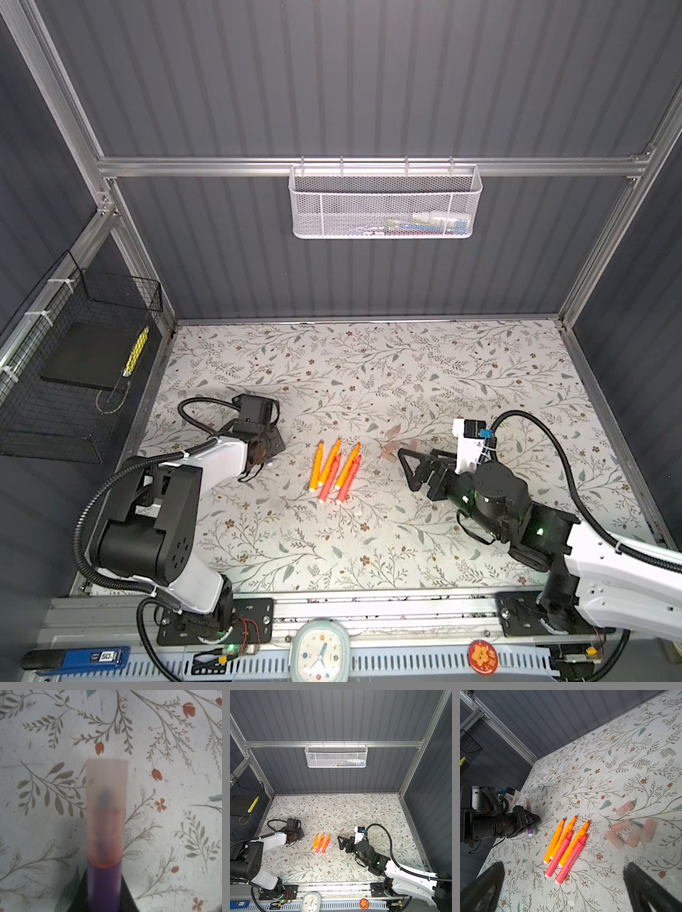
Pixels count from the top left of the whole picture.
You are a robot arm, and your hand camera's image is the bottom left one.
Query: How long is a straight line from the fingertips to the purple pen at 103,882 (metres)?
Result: Something like 0.021 m.
